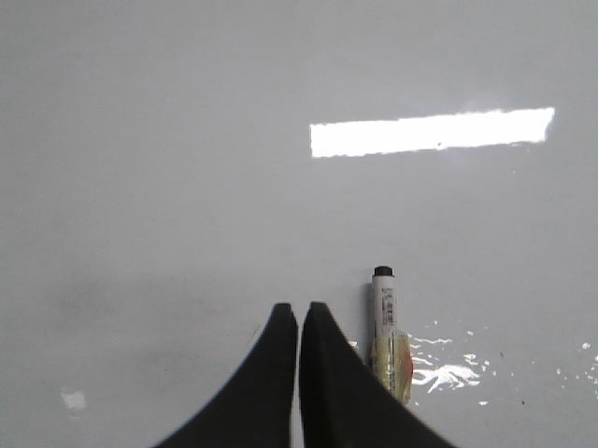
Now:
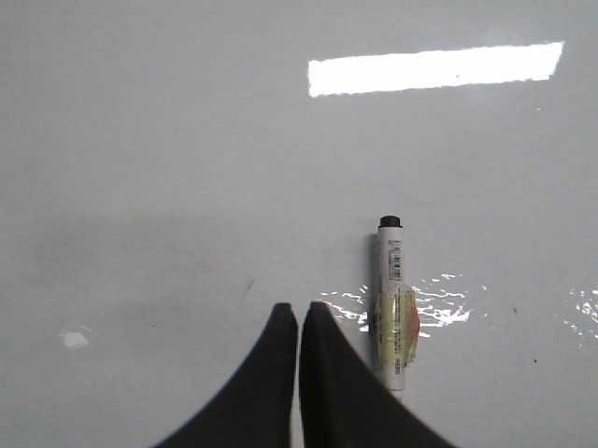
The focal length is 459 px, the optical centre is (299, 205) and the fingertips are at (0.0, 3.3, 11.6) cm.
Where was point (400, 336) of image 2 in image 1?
[394, 377]
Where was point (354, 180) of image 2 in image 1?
[351, 234]
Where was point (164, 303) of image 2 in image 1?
[176, 348]
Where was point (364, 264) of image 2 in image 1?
[361, 311]
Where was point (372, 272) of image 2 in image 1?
[368, 318]
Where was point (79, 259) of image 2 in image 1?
[99, 307]
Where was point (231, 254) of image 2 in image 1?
[238, 302]
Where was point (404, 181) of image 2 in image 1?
[396, 236]
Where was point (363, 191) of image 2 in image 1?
[359, 245]
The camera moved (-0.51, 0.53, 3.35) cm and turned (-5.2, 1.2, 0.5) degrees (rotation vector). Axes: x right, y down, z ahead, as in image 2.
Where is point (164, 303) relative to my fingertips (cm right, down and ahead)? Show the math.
In image 1: (176, 348)
Lens distortion: small
With the camera's turn undone = (176, 348) rotated by (5.2, -1.2, -0.5) degrees = (170, 305)
Parallax in x = 170 − 164 = 6 px, too small to triangulate
Depth ≈ 30.9 cm
Right of the camera = (x − centre x) × depth ÷ focal length = (164 − 299) × 30.9 ÷ 459 = -9.1 cm
Down from the camera = (y − centre y) × depth ÷ focal length = (303 − 205) × 30.9 ÷ 459 = 6.6 cm
Offset = (right, down, depth) − fingertips = (-9.1, 6.6, 30.9) − (0.0, 3.3, 11.6) = (-9.1, 3.3, 19.3) cm
If I closed now, would that point be between the fingertips? no
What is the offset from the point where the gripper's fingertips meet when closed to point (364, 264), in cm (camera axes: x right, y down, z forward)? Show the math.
In image 1: (361, 311)
Lens distortion: small, but the point shifts too little to triangulate reliably
Depth ≈ 31.6 cm
Right of the camera = (x − centre x) × depth ÷ focal length = (364 − 299) × 31.6 ÷ 459 = 4.5 cm
Down from the camera = (y − centre y) × depth ÷ focal length = (264 − 205) × 31.6 ÷ 459 = 4.1 cm
Offset = (right, down, depth) − fingertips = (4.5, 4.1, 31.6) − (0.0, 3.3, 11.6) = (4.5, 0.8, 20.0) cm
If I closed now, would that point be between the fingertips? no
